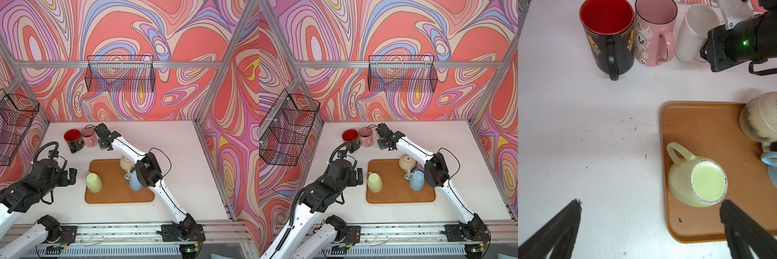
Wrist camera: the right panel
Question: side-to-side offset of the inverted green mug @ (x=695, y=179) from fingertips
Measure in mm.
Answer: right 66 mm

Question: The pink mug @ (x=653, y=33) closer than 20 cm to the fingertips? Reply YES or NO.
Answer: NO

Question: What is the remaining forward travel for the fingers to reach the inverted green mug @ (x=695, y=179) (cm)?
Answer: approximately 9.2 cm

